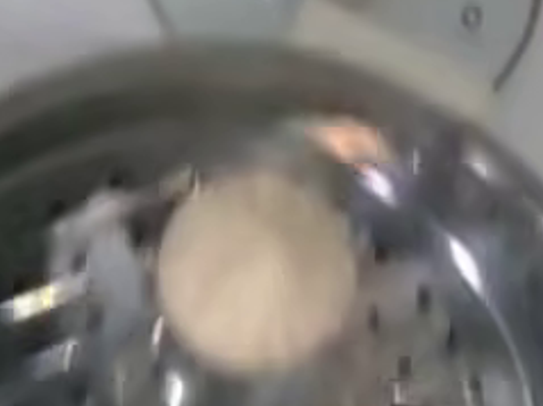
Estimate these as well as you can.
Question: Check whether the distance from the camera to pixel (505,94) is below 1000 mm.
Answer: yes

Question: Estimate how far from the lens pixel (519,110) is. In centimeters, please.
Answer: roughly 52.3 cm

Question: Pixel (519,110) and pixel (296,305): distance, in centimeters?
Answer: roughly 31.7 cm

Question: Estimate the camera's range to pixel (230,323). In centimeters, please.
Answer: roughly 27.0 cm

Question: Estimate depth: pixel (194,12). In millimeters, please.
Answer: roughly 487 mm

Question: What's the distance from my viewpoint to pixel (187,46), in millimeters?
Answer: roughly 249 mm

